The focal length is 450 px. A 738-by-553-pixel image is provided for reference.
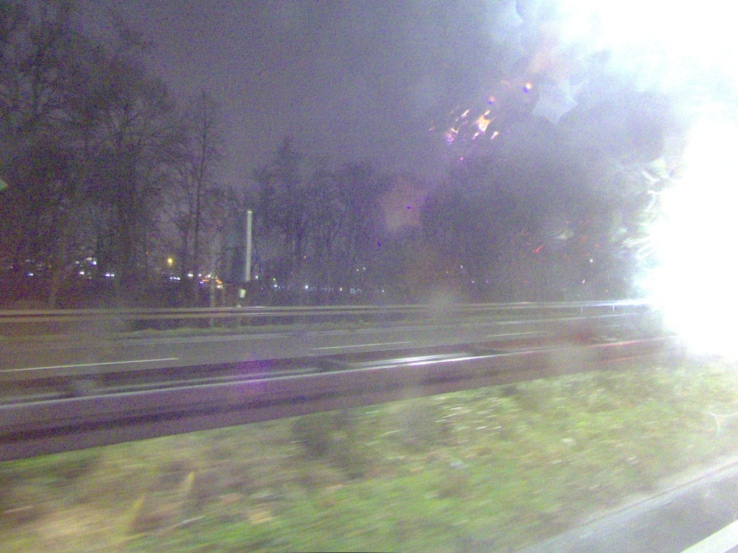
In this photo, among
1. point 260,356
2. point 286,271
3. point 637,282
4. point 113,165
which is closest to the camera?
point 260,356

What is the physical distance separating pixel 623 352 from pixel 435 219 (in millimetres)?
49274

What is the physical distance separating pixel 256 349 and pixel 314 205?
120 feet

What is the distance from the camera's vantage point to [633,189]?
39.4 meters

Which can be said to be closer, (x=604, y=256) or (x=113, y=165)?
(x=113, y=165)

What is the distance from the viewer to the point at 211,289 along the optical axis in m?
14.0

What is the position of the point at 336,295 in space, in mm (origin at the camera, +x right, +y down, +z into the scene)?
(-1429, 792, 19835)

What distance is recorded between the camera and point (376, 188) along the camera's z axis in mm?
45784

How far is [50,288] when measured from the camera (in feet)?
57.9

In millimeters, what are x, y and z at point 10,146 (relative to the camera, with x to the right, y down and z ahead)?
(-15961, -5582, 19484)

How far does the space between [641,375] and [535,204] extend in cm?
2275

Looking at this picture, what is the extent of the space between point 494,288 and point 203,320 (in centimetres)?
1880

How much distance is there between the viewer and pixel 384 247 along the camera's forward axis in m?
26.3

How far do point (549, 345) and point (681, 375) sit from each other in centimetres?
183

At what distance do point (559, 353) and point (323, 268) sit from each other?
14945mm

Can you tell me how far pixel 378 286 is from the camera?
78.8ft

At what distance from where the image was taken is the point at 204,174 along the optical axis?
4361cm

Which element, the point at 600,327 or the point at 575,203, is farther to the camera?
the point at 575,203

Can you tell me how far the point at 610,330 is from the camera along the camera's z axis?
652cm

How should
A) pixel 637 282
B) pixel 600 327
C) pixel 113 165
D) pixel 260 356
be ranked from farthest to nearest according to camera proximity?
pixel 637 282, pixel 113 165, pixel 260 356, pixel 600 327

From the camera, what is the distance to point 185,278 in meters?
16.8

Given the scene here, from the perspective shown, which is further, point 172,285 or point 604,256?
point 604,256

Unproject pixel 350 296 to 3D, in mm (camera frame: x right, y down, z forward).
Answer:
(-835, 832, 20219)
